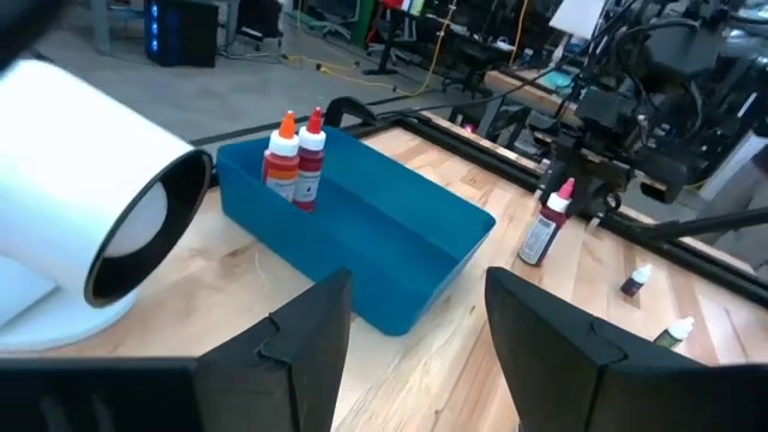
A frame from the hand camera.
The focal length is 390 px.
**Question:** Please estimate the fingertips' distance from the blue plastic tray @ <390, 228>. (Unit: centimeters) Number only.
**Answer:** 37.0

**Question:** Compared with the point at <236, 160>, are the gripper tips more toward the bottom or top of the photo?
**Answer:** bottom

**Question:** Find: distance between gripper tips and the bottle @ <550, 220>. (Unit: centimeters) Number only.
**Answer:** 41.6

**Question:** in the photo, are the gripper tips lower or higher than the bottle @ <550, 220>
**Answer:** lower

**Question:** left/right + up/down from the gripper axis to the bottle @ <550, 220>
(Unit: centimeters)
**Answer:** 19.0 to the right, 10.9 down

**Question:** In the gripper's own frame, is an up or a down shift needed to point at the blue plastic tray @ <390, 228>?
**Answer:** down

